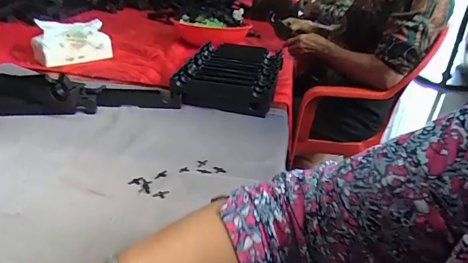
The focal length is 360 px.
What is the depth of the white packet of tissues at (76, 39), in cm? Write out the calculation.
Edges: (30, 43), (111, 43)
True span ≈ 19.7 cm
Apparent span = 111 − 30 = 81 px
Distance from the camera = focal length × true span ÷ apparent span = 360 × 19.7 ÷ 81 = 87.6 cm
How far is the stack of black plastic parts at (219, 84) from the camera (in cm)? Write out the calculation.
Edges: (170, 77), (274, 95)
True span ≈ 23.4 cm
Apparent span = √((274 − 170)² + (95 − 77)²) = 106 px
Distance from the camera = focal length × true span ÷ apparent span = 360 × 23.4 ÷ 106 = 79.5 cm
